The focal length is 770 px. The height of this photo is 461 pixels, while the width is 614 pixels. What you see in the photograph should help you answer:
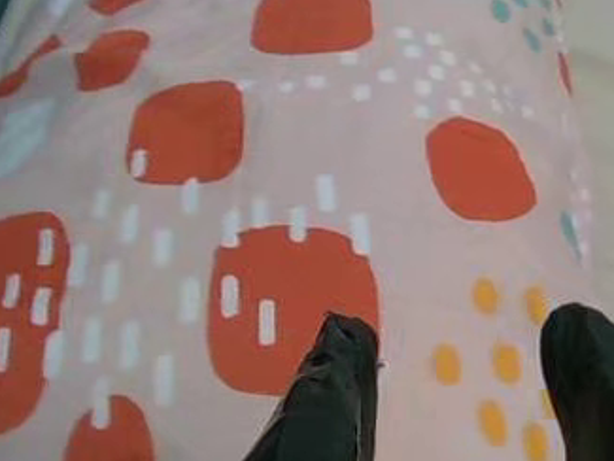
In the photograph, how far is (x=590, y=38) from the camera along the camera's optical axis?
0.56 metres

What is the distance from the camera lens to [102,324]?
0.28 m

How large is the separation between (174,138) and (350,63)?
8.4 centimetres

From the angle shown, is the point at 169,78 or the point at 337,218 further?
the point at 169,78

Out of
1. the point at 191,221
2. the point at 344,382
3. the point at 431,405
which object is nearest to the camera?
the point at 344,382

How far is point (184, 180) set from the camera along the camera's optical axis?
306 mm

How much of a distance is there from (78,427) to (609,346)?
221 mm

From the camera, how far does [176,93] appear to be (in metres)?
0.34

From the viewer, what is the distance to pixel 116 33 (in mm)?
381

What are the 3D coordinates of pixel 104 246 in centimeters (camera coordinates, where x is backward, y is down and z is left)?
(-29.6, 0.7, 7.5)

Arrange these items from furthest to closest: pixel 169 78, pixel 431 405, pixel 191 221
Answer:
pixel 169 78
pixel 191 221
pixel 431 405

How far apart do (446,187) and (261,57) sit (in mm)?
104

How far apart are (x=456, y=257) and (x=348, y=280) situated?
0.147 ft

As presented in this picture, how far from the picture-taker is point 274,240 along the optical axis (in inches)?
11.22

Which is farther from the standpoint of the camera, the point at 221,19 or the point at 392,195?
the point at 221,19

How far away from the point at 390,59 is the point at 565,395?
0.27 m

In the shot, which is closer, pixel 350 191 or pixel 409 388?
pixel 409 388

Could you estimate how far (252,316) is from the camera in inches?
10.65

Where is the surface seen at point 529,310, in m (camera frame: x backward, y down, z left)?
(-0.290, 0.032, -0.088)

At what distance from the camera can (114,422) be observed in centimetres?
26.6

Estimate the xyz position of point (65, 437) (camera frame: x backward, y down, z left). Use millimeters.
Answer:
(-268, 72, 83)

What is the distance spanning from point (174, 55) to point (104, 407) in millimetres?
166

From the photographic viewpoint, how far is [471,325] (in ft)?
0.90
